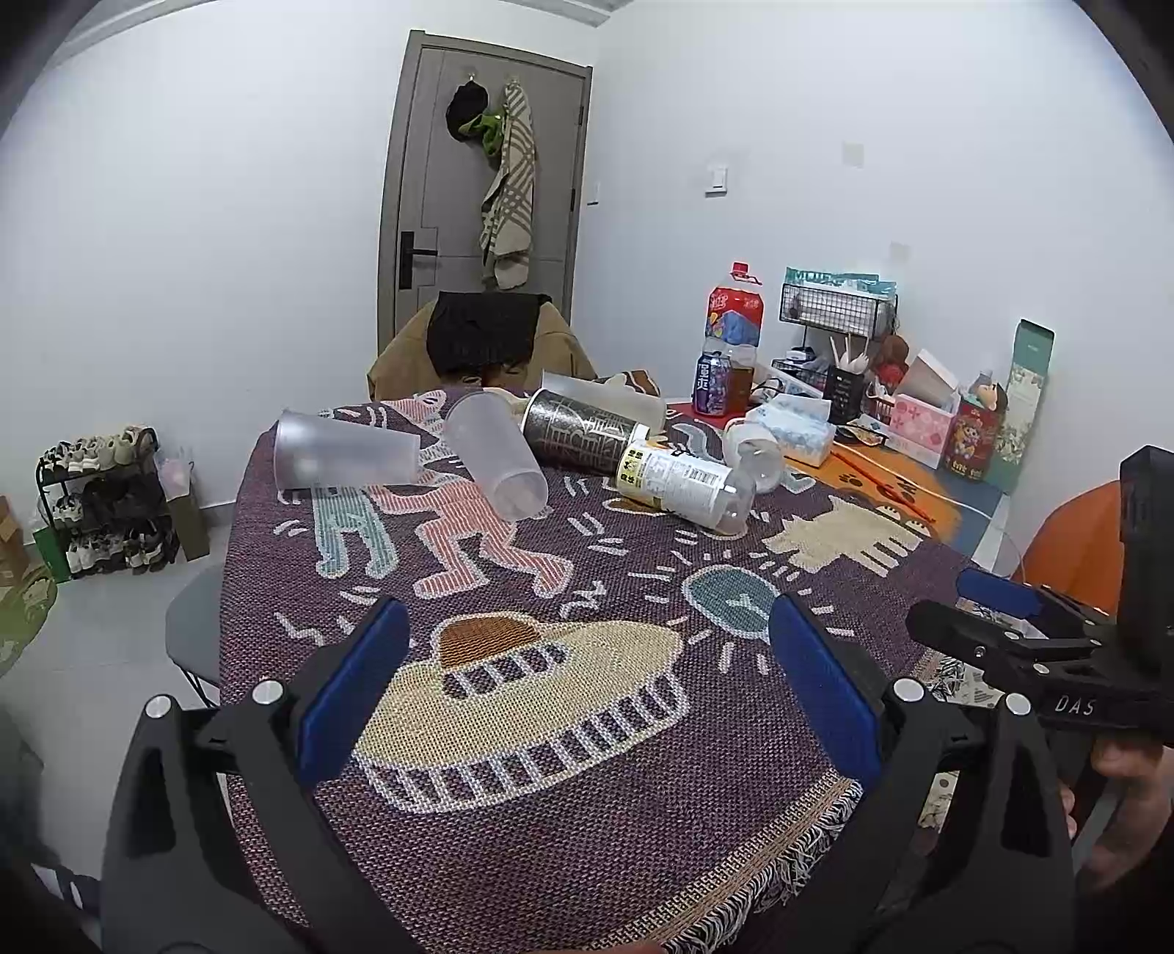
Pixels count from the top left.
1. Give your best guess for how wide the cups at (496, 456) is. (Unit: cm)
Probably around 6.6 cm.
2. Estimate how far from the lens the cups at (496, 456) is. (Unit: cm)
The depth is 42.2 cm.
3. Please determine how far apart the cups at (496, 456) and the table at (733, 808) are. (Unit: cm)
Somewhere around 35.0 cm.
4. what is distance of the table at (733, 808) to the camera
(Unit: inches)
The table at (733, 808) sits about 6.9 in away.
